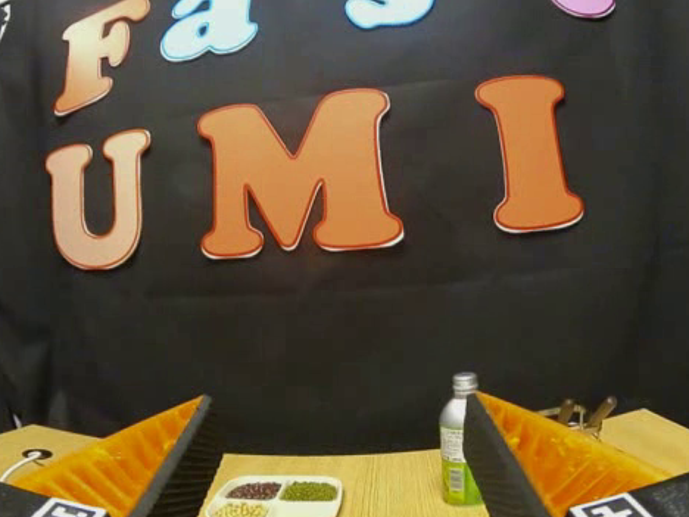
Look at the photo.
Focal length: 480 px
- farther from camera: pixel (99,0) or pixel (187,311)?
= pixel (99,0)
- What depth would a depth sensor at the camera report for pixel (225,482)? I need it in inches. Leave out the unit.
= 23.9
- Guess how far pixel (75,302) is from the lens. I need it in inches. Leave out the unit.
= 37.7
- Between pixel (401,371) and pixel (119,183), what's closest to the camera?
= pixel (401,371)
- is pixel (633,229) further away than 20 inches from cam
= Yep.
